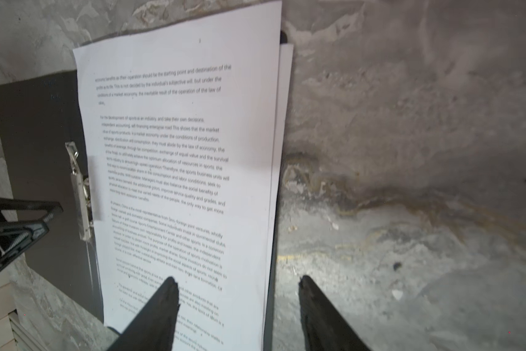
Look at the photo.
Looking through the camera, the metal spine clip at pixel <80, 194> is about 0.246 m away.
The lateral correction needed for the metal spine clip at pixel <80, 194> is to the left.
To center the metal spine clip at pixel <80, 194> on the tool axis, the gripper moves 0.184 m to the left and 0.047 m down.
